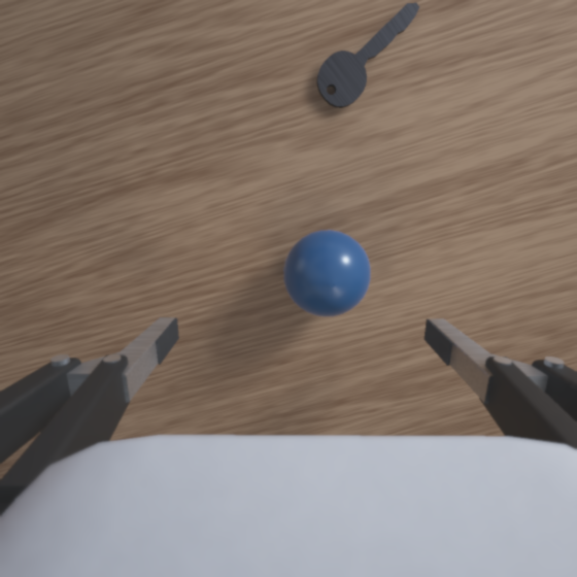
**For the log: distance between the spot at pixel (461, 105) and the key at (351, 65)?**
about 5.1 centimetres

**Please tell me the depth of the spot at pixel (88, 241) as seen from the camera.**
about 16.3 centimetres

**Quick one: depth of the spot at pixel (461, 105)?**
about 15.0 centimetres

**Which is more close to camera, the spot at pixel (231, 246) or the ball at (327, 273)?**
the ball at (327, 273)

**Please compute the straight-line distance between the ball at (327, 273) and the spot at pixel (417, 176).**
about 6.8 centimetres

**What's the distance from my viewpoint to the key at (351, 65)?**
about 14.2 centimetres

